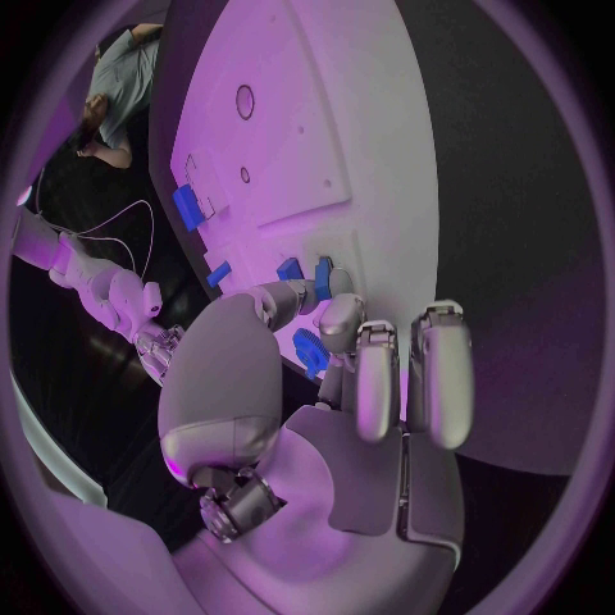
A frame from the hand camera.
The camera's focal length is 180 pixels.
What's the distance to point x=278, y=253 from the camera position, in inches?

7 in

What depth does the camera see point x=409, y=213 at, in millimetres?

86 mm

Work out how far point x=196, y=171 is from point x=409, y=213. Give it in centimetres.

22 cm

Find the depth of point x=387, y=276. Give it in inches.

5 in

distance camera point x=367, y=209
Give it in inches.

4 in

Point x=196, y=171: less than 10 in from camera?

Yes

